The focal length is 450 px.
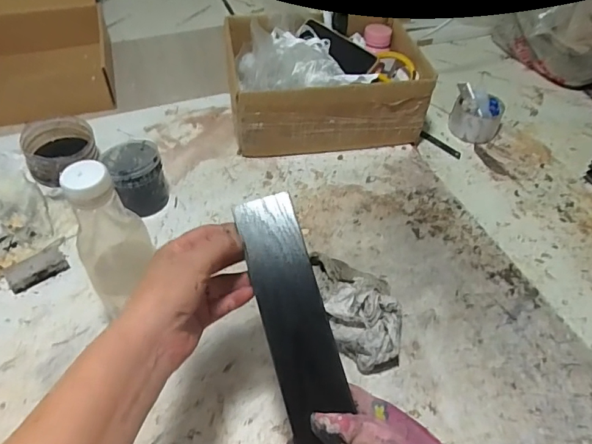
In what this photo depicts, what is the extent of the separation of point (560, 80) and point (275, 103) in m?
0.68

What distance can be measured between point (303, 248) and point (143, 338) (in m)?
0.14

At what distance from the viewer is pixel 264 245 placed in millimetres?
361

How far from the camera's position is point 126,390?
271mm

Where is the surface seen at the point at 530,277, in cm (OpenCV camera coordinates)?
(33.0, 7.9, 63.4)

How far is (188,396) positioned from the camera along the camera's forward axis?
493 millimetres

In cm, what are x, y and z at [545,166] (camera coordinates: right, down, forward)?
(44.3, -9.9, 79.9)

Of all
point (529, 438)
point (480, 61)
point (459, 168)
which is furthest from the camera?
point (480, 61)

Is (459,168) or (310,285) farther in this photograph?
(459,168)

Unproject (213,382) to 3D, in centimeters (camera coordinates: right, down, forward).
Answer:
(-9.3, 17.9, 50.2)

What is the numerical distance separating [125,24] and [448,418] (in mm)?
1082

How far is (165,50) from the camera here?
1.01 metres

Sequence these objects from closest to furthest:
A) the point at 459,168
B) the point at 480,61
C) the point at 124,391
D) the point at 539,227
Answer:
the point at 124,391
the point at 539,227
the point at 459,168
the point at 480,61

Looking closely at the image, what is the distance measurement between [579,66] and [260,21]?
0.65 m

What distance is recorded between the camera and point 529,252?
26.02 inches

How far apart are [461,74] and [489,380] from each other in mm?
712

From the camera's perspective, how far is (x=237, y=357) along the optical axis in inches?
20.58

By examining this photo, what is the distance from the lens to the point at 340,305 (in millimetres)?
487

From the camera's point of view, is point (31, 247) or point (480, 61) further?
point (480, 61)

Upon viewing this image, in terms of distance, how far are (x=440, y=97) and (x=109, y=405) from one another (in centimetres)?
86.9

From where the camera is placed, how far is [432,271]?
1.996 ft

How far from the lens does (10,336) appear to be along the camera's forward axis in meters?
0.54

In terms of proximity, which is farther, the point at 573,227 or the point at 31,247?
the point at 573,227
